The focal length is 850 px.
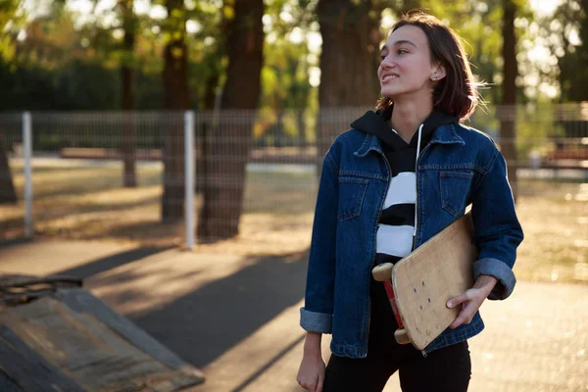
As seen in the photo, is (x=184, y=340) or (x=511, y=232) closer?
(x=511, y=232)

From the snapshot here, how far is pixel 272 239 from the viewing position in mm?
11977

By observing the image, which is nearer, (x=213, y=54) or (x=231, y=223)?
(x=231, y=223)

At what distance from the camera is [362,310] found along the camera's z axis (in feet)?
7.91

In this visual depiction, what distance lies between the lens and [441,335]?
241 centimetres

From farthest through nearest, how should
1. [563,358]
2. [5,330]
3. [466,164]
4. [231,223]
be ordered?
[231,223] → [563,358] → [5,330] → [466,164]

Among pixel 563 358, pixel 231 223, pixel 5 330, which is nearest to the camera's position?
pixel 5 330

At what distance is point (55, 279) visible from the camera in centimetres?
559

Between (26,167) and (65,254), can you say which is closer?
(65,254)

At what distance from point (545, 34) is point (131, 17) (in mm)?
23696

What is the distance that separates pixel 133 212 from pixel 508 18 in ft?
28.4

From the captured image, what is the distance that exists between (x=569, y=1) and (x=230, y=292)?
2530cm

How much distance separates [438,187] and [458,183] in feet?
0.21

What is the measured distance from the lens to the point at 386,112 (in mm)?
2623

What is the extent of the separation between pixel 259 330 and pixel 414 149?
13.7 feet

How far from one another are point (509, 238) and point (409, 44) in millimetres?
630

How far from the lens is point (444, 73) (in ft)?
8.23

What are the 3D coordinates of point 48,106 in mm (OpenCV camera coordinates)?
(-13898, -5076, 47875)

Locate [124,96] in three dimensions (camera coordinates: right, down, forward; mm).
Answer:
(-4651, -2737, 23266)

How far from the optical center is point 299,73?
49656 millimetres

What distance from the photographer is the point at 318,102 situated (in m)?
11.2

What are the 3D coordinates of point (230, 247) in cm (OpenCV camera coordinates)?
(-83, 67, 1109)

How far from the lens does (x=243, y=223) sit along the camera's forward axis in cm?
1408
